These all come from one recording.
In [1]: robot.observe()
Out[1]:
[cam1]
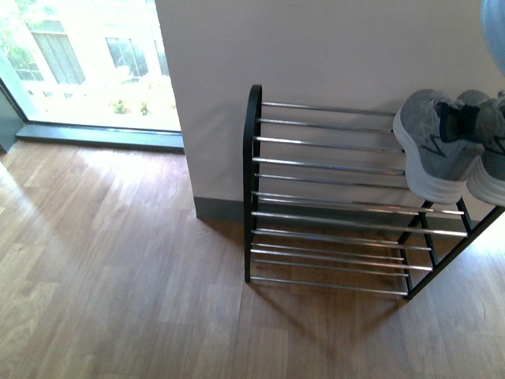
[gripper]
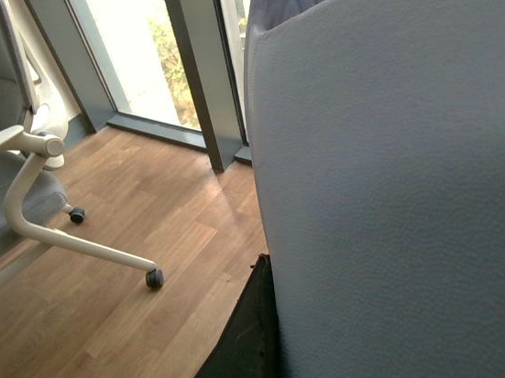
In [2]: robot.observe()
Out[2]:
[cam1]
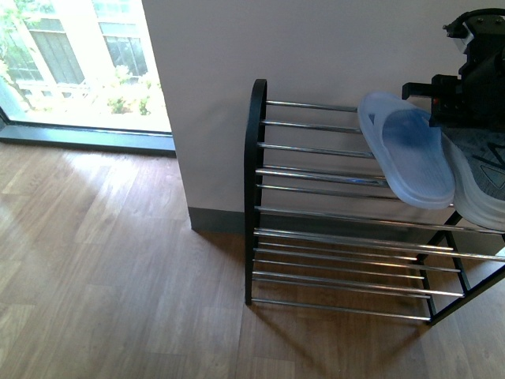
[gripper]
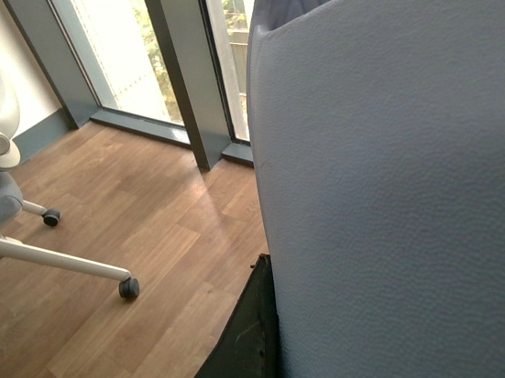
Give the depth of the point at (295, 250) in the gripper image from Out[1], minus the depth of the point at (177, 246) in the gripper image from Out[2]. -97.3 centimeters.
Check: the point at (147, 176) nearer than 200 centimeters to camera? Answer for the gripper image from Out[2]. Yep.
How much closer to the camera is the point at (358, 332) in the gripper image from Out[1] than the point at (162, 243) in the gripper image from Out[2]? 100.1 centimeters.
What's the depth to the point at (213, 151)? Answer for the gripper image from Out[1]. About 131.0 centimeters.
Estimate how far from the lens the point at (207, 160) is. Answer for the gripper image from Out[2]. About 126.4 centimeters.
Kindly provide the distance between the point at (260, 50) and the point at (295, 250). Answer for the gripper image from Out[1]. About 4.2 centimeters.
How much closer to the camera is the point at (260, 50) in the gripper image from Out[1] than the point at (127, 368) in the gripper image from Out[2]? 71.9 centimeters.
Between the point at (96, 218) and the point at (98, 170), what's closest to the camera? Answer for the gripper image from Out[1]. The point at (96, 218).
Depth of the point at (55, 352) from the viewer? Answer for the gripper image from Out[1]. About 85.5 centimeters.
